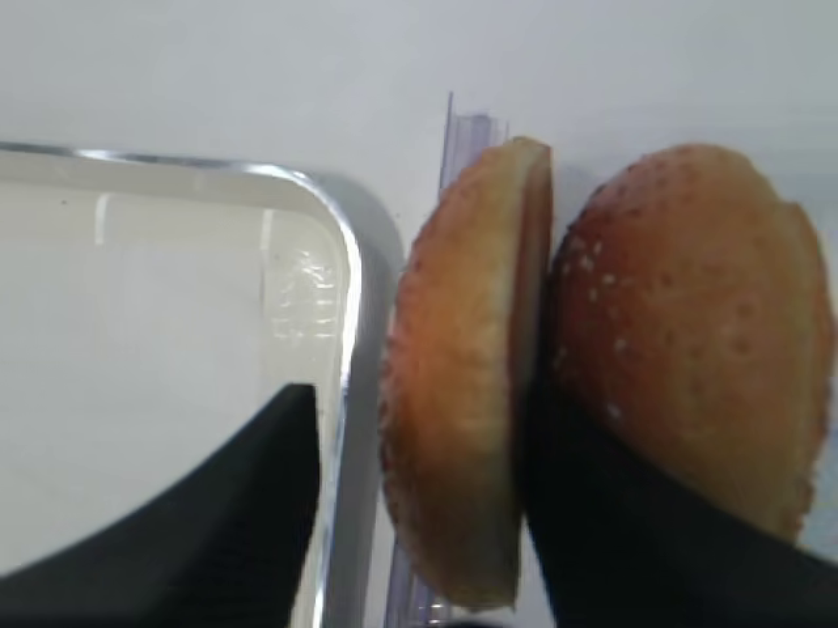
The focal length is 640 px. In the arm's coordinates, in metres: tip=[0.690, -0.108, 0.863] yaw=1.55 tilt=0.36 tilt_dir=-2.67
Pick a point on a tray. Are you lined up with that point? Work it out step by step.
Tray: pixel (173, 288)
Spot straight below the gripper: (420, 425)
Offset right in the picture: about -0.090 m
Offset up in the picture: about 0.021 m
Picture right, in the arm's axes = (cos(yaw), sin(yaw)) = (cos(1.55), sin(1.55)) = (0.021, 1.000)
Picture up, in the arm's axes = (-sin(yaw), cos(yaw)) = (-1.000, 0.021)
Move = offset right * picture right + offset up * picture up = -0.090 * (0.021, 1.000) + 0.021 * (-1.000, 0.021) = (-0.023, -0.090) m
New position = tip + move = (0.690, -0.108) + (-0.023, -0.090) = (0.667, -0.198) m
Distance to move = sqrt((-0.023)^2 + (-0.090)^2) = 0.093 m
Lined up (within 0.02 m)? 0.093 >= 0.02, so no
